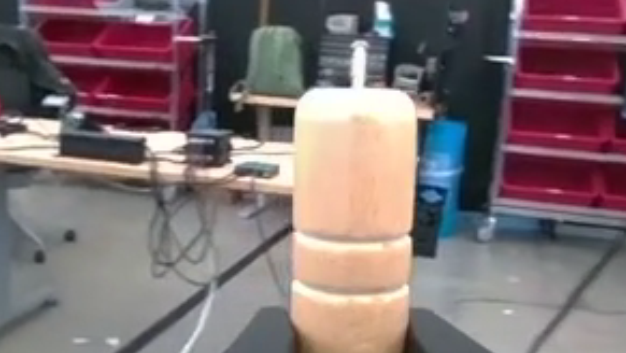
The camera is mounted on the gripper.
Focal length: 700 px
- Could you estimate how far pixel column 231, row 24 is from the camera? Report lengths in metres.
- 4.59 metres
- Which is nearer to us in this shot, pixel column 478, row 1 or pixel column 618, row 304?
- pixel column 618, row 304
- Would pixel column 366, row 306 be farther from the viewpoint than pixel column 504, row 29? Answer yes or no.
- no
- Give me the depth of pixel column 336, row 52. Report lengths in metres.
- 4.09 metres
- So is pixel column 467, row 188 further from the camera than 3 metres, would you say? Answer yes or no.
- yes
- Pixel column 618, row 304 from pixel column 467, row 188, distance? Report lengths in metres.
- 1.14 metres
